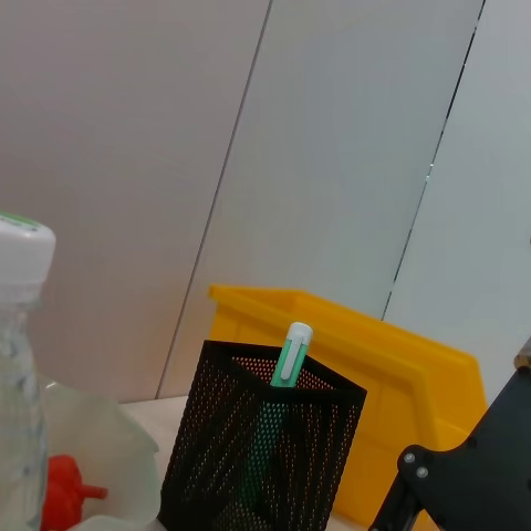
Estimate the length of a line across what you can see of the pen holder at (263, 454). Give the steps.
True size ≈ 9.7 cm
Edge pixels: (182, 418), (344, 465)
Apparent size = √((344 − 182)² + (465 − 418)²) = 169 px
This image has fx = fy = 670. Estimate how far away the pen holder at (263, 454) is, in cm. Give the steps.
Distance = focal length × true size / apparent size = 670 × 9.7 / 169 = 38.5 cm
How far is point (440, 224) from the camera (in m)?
0.917
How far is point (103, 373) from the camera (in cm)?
53.7
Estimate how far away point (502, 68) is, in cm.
88.8
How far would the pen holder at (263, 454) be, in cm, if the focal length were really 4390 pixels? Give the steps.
Distance = focal length × true size / apparent size = 4390 × 9.7 / 169 = 252.0 cm
